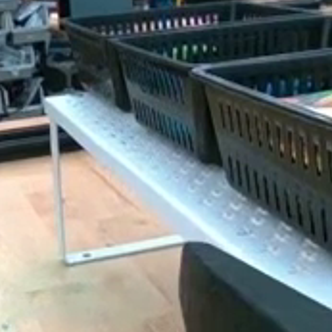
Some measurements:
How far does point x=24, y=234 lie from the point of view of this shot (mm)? 559 millimeters
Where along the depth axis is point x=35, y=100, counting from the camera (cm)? 236.6 centimeters
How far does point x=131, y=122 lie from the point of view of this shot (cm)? 39.8 centimeters
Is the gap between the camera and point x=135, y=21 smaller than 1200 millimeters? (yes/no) Yes
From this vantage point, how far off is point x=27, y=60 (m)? 2.297 meters
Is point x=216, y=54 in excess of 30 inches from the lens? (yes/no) No
